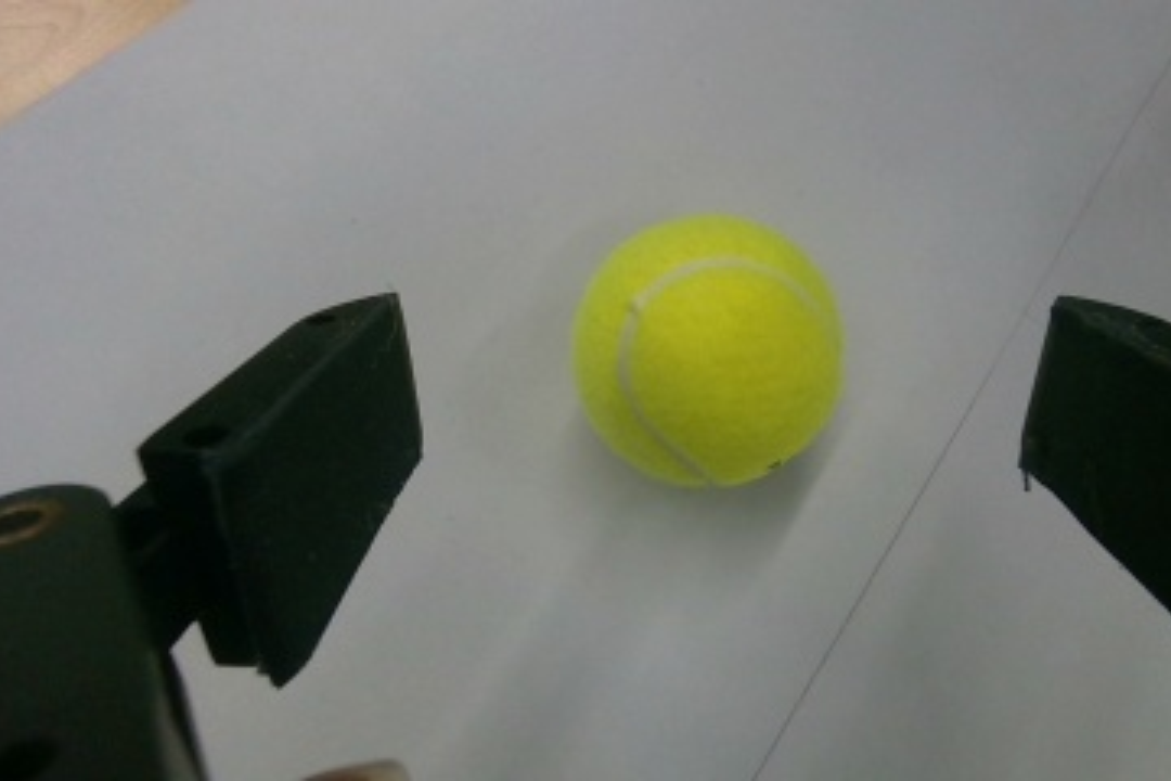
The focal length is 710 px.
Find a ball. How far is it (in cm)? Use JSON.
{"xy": [710, 349], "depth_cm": 14.5}
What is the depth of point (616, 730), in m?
0.170
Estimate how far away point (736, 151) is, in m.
0.245
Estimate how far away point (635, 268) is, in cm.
15.6
